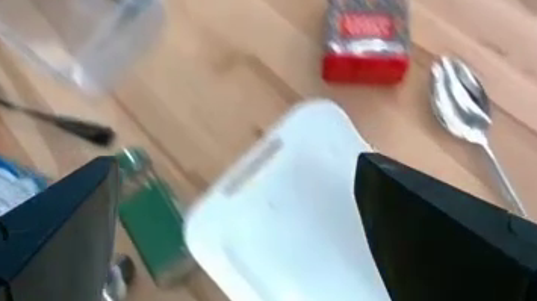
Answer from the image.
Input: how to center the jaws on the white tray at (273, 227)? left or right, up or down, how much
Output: right by 44mm, then down by 174mm
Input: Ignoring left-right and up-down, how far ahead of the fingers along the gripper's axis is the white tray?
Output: 230mm
